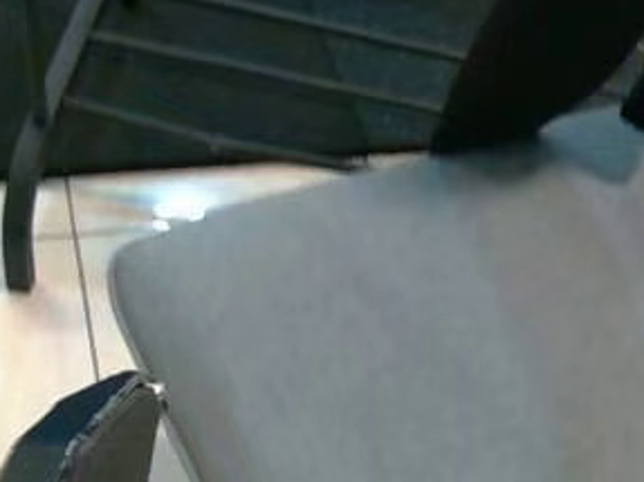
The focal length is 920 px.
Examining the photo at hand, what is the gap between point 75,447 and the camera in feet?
0.280

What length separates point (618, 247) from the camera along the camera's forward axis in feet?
2.061

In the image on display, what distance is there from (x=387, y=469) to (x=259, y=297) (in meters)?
0.136

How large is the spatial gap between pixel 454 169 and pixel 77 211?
55.6cm

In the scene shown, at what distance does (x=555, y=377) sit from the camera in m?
0.539

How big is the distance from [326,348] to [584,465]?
0.160 metres

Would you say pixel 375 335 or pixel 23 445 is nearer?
pixel 23 445

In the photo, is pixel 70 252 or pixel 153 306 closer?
pixel 153 306

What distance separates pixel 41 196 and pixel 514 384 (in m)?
0.719

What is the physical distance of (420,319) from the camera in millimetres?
556

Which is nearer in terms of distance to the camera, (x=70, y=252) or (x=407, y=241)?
(x=407, y=241)

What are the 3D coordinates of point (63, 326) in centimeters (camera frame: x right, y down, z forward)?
(-26.7, 8.9, 96.1)

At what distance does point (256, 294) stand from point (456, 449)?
0.500ft

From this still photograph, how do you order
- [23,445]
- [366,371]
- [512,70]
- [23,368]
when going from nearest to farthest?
[23,445] < [366,371] < [512,70] < [23,368]

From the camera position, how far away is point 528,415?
517mm

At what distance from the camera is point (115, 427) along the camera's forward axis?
0.311ft

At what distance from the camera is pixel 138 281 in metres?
0.576

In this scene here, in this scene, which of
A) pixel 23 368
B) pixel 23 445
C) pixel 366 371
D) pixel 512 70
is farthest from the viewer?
pixel 23 368

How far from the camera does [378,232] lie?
0.603 metres

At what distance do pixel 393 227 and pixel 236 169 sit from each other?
586 millimetres

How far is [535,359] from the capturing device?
547 mm

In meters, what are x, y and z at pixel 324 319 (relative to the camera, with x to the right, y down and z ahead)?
(0.001, 0.047, 0.548)

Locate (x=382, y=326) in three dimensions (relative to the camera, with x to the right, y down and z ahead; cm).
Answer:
(3.6, 5.1, 54.9)
